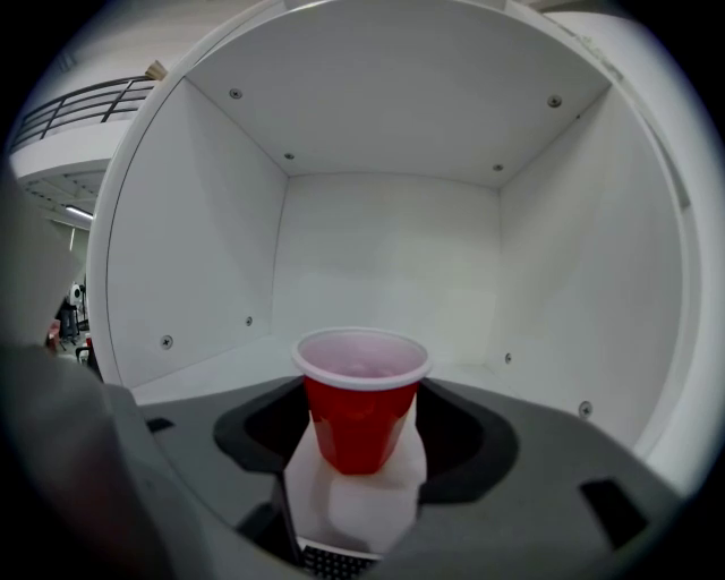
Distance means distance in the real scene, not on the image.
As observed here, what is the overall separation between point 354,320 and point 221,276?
19.7 cm

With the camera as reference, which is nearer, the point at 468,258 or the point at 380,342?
the point at 380,342

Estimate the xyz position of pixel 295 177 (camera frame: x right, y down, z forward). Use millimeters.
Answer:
(-129, -212, 275)

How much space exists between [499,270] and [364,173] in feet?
0.906

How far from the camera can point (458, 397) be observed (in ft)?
0.193

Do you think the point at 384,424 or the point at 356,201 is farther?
the point at 356,201

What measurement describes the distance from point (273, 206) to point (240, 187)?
0.075m

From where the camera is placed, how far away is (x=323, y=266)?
0.272 metres

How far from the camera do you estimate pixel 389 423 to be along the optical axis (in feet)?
0.229

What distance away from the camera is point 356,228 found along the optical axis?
0.866 feet

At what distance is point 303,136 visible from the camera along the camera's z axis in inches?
7.00

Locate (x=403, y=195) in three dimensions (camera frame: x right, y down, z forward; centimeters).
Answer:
(6.5, -15.3, 25.3)

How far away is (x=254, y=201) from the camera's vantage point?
8.31 inches

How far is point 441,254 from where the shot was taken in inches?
9.80

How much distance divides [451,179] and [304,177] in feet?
0.850

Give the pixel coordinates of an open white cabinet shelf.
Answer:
[203,374]

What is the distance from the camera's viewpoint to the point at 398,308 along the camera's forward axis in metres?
0.260

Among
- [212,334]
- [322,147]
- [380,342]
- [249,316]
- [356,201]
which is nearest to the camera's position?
[380,342]
